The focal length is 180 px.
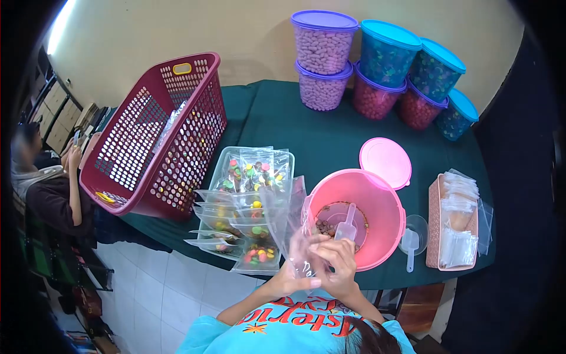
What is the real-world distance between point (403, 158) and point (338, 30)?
18.46 inches

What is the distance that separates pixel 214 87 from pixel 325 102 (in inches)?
15.62

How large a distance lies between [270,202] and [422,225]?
46.7cm

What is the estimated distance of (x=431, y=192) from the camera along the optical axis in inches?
18.80

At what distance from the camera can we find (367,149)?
57.3cm

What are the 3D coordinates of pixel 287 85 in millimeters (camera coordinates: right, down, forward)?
(-2, -385, 744)

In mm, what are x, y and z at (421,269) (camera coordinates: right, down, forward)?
(432, 315, 398)

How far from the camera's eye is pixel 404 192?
0.510 meters

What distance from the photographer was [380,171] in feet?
1.782

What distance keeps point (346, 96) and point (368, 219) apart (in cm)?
49.8

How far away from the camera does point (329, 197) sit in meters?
0.526

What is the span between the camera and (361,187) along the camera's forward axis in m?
0.532

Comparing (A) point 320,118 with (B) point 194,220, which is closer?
(B) point 194,220

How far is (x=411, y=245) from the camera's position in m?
0.421

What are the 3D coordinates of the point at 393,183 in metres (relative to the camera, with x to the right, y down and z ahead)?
(0.347, 0.041, 0.518)

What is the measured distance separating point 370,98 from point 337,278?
22.75 inches

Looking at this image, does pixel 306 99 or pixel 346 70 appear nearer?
pixel 346 70

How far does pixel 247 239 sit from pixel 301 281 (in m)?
0.303

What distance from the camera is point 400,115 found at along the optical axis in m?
0.630

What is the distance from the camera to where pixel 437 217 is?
15.91 inches
